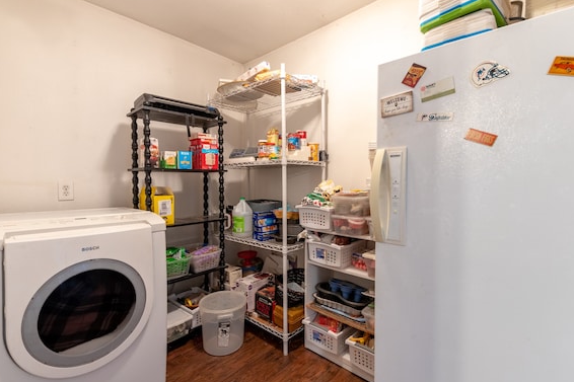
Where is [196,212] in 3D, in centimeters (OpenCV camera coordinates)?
(-78, 19, 233)

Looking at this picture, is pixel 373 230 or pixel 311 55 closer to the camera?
pixel 373 230

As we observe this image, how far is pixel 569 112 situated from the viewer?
0.64m

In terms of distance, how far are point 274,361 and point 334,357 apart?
1.20 ft

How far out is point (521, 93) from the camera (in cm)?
69

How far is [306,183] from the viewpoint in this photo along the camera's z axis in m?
2.14

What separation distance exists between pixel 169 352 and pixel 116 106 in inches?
66.9

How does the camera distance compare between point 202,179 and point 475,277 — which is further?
point 202,179

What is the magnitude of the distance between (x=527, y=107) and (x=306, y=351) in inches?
67.5

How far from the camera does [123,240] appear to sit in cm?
123

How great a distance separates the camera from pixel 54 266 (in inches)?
41.7

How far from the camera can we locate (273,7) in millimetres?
1826

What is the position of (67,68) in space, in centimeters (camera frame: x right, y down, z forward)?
(-137, -77, 172)

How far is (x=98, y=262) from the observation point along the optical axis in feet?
3.82

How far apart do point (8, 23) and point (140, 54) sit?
682 mm

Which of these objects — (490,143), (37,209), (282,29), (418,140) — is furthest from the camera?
(282,29)

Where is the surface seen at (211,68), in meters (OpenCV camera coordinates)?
(-0.67, -1.08, 2.44)

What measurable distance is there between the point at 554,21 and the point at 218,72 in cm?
232

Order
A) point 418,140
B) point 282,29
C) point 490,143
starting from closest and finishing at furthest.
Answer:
point 490,143 < point 418,140 < point 282,29

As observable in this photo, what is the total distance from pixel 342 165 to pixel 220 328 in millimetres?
1358

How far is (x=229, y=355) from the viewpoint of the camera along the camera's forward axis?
1696mm

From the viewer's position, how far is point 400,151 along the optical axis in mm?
908

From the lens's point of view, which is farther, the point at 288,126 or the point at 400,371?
the point at 288,126
